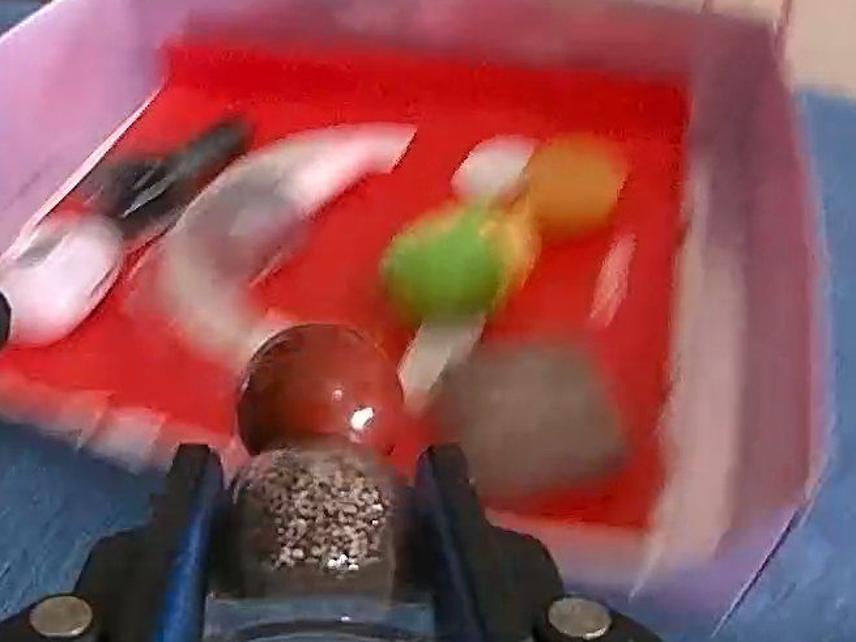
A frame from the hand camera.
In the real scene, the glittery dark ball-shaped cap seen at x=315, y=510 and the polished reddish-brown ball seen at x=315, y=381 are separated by 2.3 cm, point to point.
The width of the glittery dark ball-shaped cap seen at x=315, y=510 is 2.3 cm.
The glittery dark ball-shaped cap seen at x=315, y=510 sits 10.1 cm from the camera.
